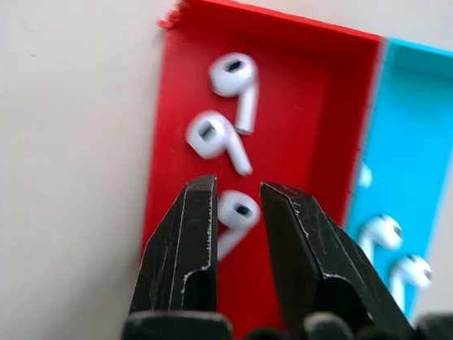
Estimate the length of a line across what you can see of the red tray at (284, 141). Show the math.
Actual size ~ 7.9 cm
Edge pixels: (156, 116), (357, 156)
Size in pixels = sqrt((357 - 156)**2 + (156 - 116)**2) = 205 px
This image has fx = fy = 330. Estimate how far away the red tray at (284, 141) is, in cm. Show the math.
Distance = focal length * actual size / size in pixels = 330 * 7.9 / 205 = 12.7 cm
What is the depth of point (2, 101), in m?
0.12
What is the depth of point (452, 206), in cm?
16.4
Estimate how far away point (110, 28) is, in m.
0.12
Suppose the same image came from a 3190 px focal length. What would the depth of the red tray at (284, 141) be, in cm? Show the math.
Distance = focal length * actual size / size in pixels = 3190 * 7.9 / 205 = 122.9 cm
